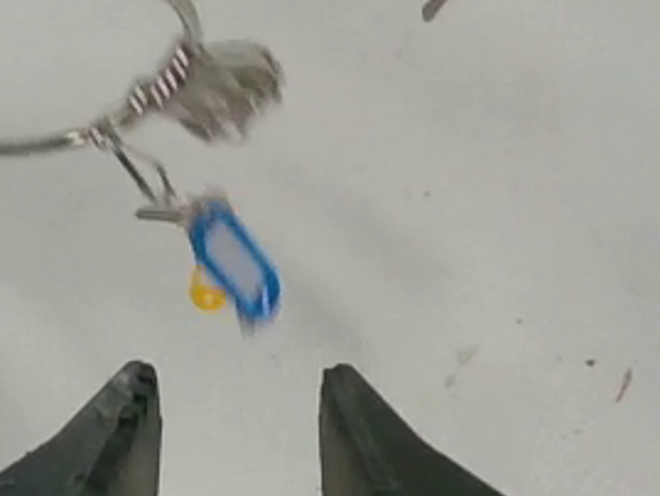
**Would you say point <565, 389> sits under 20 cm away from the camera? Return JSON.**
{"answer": false}

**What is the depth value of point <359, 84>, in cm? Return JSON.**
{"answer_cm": 50.0}

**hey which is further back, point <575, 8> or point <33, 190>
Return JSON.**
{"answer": "point <33, 190>"}

